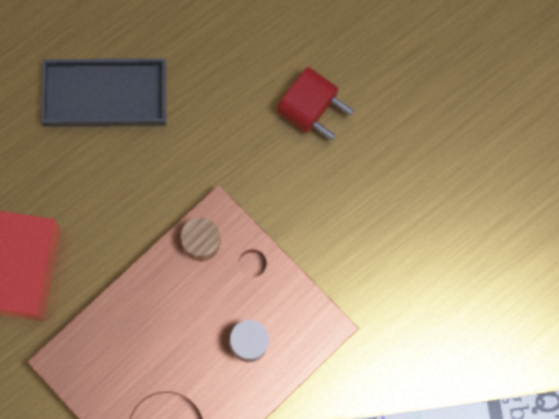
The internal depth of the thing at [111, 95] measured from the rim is 0.3 in.
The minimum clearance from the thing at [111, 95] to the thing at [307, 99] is 2.6 in.
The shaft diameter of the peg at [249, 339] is 0.8 in.
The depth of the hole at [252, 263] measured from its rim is 0.5 in.
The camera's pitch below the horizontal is 78°.
